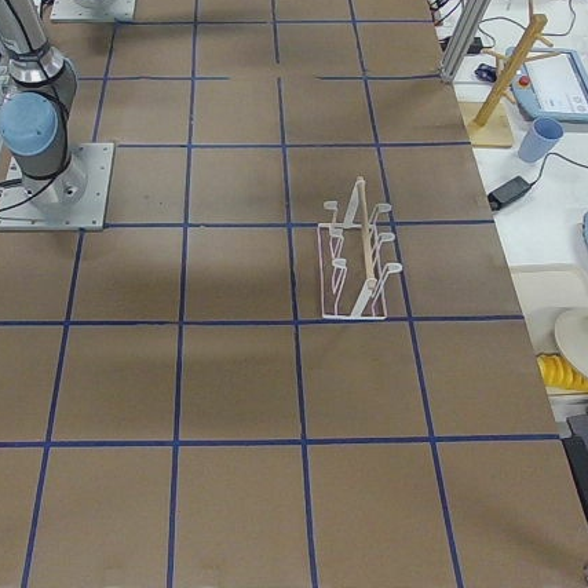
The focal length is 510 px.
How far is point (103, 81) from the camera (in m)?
1.41
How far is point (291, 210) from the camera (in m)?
1.20
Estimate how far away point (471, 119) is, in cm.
142.1
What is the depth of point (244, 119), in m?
1.34
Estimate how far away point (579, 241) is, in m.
1.24
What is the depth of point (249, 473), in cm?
92.0
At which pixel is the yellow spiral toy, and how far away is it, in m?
(555, 372), 1.042 m
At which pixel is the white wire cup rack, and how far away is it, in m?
(354, 271), 1.115 m
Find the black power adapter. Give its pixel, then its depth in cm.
(518, 186), 130.3 cm
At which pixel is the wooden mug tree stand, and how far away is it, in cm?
(488, 121), 140.6 cm
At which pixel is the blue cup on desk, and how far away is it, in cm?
(544, 132), 131.0 cm
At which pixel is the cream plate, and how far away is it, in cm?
(580, 338), 108.8 cm
